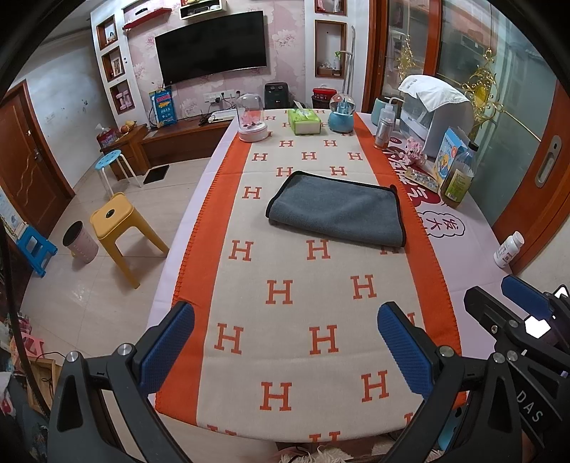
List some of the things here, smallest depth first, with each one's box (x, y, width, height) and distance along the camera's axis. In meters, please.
- brown bottle: [440, 141, 38, 68]; 0.448 m
- gray folded towel: [266, 171, 140, 76]; 0.453 m
- glass dome: [236, 93, 29, 39]; 0.621 m
- glass dome: [330, 93, 26, 22]; 0.662 m
- green tissue pack: [287, 109, 34, 26]; 0.680 m
- clear pump bottle: [374, 98, 22, 51]; 0.695 m
- yellow plastic stool: [90, 192, 79, 97]; 0.931 m
- blue plastic stool: [95, 150, 47, 48]; 1.455 m

